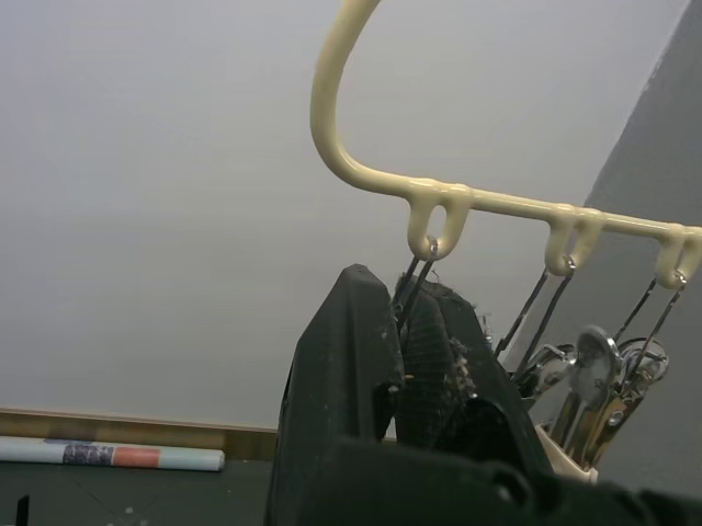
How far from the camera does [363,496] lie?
0.146 ft

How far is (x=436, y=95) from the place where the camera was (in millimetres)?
643

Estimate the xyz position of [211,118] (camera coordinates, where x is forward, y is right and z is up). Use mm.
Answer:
(598, -195, 199)

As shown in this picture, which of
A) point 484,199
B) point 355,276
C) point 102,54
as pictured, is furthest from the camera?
point 102,54

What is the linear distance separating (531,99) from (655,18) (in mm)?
216

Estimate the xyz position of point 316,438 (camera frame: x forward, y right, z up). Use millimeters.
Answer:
(61, -5, -25)

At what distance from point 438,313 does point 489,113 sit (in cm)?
66.5

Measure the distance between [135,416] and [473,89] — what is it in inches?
31.82

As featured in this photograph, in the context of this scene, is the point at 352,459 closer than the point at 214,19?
Yes

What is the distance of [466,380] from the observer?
2.59 inches

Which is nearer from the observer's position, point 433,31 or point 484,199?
point 484,199

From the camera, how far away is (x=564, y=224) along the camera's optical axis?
14.4 cm

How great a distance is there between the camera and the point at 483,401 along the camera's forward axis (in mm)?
64

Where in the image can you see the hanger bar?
(494, 203)

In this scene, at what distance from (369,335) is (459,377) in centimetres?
1.5

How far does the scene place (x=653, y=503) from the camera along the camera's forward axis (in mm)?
50

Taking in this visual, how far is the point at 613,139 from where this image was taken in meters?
0.721

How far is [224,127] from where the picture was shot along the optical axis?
0.606m
